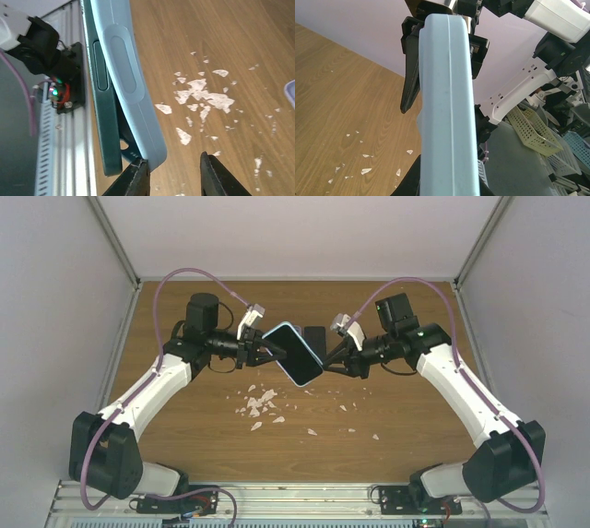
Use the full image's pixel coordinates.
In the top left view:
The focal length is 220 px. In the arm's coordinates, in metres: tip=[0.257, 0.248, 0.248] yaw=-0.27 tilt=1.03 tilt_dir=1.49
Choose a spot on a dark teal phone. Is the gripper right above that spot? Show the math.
Dark teal phone: at (101, 102)
Going straight down, the gripper lands at: (176, 167)
Offset right in the picture ≈ -0.013 m
Offset up in the picture ≈ 0.015 m
Picture right, in the arm's axes = (cos(yaw), sin(yaw)) = (cos(-0.27), sin(-0.27)) = (0.964, -0.267)
Picture up, in the arm's axes = (-sin(yaw), cos(yaw)) = (0.267, 0.964)
Move = offset right × picture right + offset up × picture up = -0.013 × (0.964, -0.267) + 0.015 × (0.267, 0.964) = (-0.009, 0.018) m
New position = tip + move = (0.257, 0.248) + (-0.009, 0.018) = (0.248, 0.266) m
Length of the move = √((-0.009)² + 0.018²) = 0.02012 m
Lined up (within 0.02 m)? 0.02012 ≥ 0.02, so no
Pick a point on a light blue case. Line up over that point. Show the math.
Light blue case: at (129, 81)
Going straight down, the gripper lands at: (176, 167)
Offset right in the picture ≈ -0.004 m
Offset up in the picture ≈ 0.021 m
Picture right, in the arm's axes = (cos(yaw), sin(yaw)) = (cos(-0.27), sin(-0.27)) = (0.964, -0.267)
Picture up, in the arm's axes = (-sin(yaw), cos(yaw)) = (0.267, 0.964)
Move = offset right × picture right + offset up × picture up = -0.004 × (0.964, -0.267) + 0.021 × (0.267, 0.964) = (0.002, 0.021) m
New position = tip + move = (0.257, 0.248) + (0.002, 0.021) = (0.259, 0.269) m
Length of the move = √(0.002² + 0.021²) = 0.021 m
Lined up before moving (within 0.02 m)? 0.021 ≥ 0.02, so no
